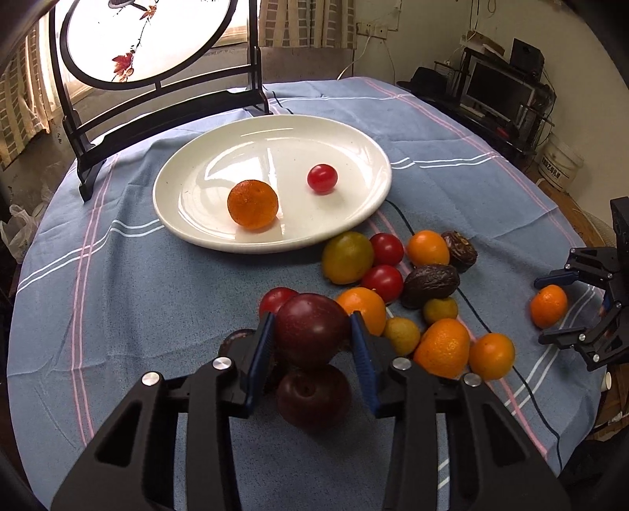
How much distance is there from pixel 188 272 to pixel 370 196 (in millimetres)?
179

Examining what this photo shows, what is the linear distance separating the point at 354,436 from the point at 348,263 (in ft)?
0.385

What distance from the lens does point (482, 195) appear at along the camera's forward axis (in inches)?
10.87

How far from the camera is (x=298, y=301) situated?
0.115 m

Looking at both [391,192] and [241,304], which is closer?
[241,304]

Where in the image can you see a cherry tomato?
[322, 178]

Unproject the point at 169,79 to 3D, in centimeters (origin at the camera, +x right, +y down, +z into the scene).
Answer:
(-59.6, -75.5, 67.4)

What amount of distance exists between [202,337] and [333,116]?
0.420m

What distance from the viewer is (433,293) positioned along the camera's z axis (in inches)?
5.91

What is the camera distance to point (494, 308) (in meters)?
0.173

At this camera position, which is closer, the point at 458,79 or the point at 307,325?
the point at 307,325

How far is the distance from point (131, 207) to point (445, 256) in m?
0.334

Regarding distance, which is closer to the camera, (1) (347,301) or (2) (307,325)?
(2) (307,325)

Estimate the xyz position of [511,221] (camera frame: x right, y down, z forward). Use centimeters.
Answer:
(28.0, -5.1, 24.8)

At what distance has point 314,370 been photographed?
0.112m

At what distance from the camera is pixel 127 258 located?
185 millimetres

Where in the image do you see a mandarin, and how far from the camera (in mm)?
(253, 204), 186 mm

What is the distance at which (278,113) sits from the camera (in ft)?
1.319

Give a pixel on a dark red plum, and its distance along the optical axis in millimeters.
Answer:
(311, 334), 105 millimeters

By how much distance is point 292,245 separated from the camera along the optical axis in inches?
6.51

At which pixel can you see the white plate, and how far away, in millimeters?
(354, 220), 178 millimeters

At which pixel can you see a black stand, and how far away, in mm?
[169,106], 300 mm
